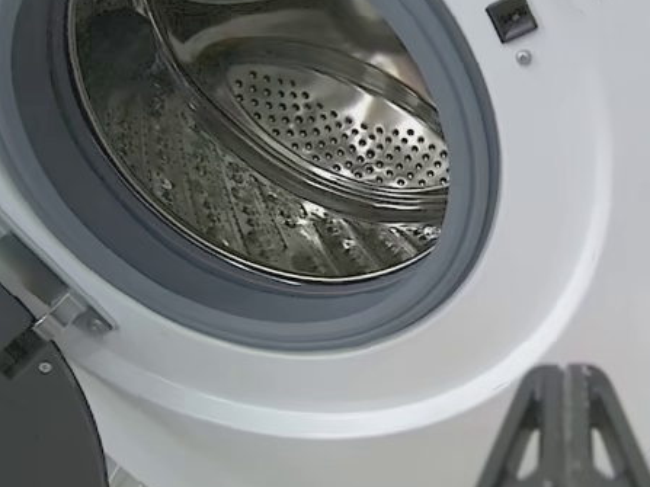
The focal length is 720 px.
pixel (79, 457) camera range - 599 mm.
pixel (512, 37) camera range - 409 mm.
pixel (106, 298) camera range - 634 mm.
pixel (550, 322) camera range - 498 mm.
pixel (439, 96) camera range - 444 mm.
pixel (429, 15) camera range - 421 mm.
